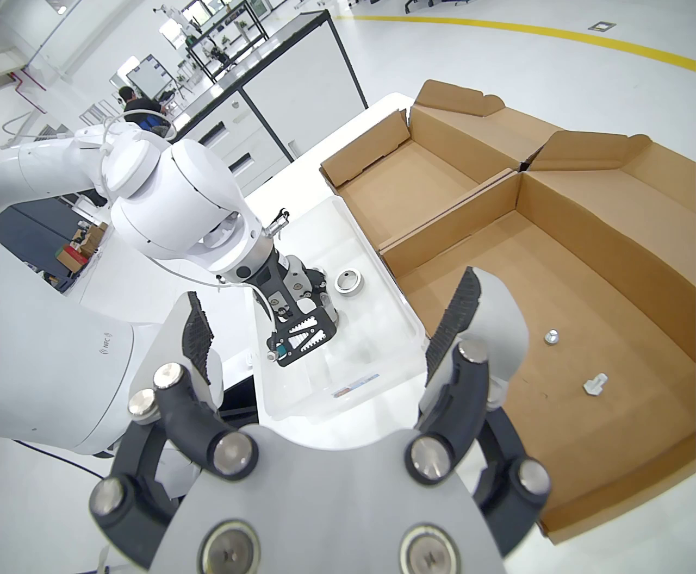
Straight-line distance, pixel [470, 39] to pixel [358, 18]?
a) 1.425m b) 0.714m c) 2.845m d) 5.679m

c

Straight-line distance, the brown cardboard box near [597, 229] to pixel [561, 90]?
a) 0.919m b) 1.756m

b

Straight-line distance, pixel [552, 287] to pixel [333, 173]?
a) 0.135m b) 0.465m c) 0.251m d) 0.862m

b

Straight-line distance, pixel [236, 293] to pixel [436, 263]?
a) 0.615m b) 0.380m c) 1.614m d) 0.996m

c

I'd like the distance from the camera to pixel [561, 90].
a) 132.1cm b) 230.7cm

a

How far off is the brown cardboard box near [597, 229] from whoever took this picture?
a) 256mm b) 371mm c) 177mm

a

